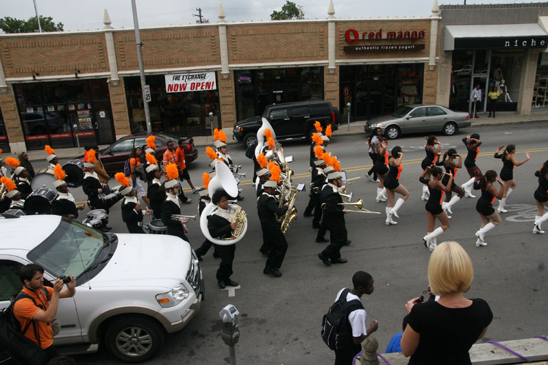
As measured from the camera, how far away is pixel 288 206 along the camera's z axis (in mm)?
7680

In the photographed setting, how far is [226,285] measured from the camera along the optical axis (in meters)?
6.66

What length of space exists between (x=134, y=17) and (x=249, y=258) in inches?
579

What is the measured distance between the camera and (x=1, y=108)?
2052 cm

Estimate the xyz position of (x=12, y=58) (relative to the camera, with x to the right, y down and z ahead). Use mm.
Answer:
(-12926, -6132, 19938)

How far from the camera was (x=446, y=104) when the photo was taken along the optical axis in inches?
928

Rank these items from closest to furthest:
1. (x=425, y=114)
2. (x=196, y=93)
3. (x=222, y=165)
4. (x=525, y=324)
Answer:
(x=525, y=324), (x=222, y=165), (x=425, y=114), (x=196, y=93)

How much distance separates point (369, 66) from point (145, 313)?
21.1 m

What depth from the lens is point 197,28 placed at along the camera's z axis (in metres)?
20.6

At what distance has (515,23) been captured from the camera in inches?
892

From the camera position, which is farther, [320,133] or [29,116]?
[29,116]

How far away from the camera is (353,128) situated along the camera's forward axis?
2231 cm

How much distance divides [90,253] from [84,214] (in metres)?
5.89

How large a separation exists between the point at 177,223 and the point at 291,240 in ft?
8.16

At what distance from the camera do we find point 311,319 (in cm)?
562

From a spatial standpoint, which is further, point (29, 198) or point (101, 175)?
point (101, 175)

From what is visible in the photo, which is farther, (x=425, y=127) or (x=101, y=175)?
(x=425, y=127)

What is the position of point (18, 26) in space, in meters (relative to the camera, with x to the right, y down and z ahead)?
(-35.01, -21.37, 55.16)

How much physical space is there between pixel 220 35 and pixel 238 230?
1673 cm

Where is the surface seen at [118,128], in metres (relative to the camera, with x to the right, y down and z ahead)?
(-8.32, -2.89, 21.52)

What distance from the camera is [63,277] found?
15.2ft

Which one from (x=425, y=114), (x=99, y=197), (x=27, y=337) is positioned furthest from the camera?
(x=425, y=114)

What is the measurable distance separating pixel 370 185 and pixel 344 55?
12586 millimetres
